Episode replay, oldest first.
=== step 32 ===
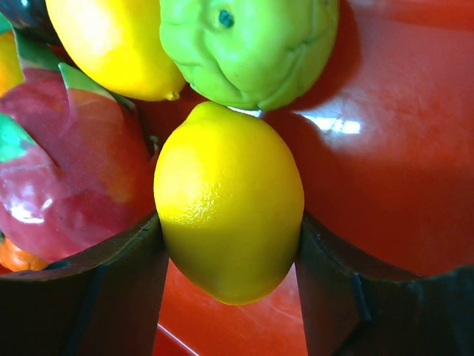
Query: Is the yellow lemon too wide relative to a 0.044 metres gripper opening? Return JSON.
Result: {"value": true}
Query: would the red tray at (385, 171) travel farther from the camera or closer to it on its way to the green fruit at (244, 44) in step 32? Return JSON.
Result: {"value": "closer"}
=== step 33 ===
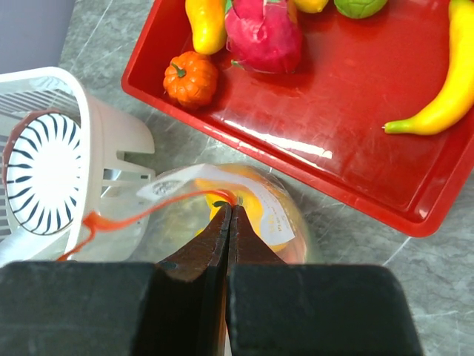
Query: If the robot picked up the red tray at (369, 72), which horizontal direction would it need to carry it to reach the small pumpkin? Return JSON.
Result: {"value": "left"}
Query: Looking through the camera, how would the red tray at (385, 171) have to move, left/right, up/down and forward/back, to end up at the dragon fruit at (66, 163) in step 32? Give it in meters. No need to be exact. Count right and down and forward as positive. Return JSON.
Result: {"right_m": -0.14, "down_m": 0.00, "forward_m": 0.00}
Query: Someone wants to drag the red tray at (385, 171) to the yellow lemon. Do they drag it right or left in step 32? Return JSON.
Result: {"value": "left"}
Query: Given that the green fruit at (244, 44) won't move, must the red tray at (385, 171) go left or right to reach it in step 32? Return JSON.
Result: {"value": "left"}
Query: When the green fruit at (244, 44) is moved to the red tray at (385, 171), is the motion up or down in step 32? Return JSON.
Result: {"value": "down"}
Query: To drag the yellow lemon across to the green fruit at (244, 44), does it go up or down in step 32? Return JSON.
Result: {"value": "up"}
